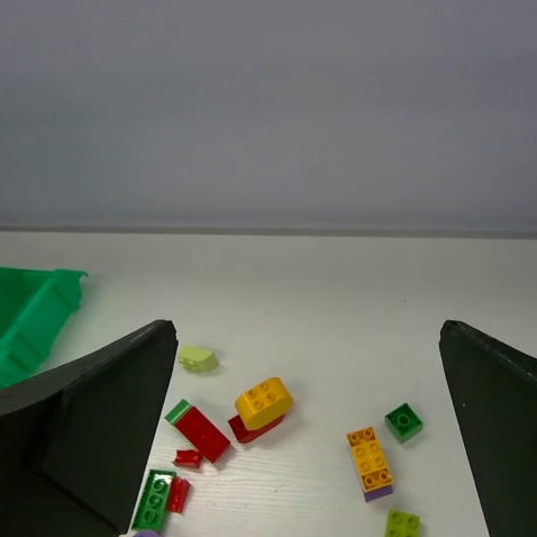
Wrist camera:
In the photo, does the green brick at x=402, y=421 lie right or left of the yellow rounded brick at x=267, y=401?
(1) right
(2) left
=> (1)
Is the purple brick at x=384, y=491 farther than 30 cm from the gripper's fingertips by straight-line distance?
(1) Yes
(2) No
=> (1)
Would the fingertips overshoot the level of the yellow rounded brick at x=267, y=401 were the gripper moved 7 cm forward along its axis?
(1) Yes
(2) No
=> (2)
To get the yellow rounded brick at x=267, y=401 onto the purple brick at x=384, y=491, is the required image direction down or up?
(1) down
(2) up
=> (1)
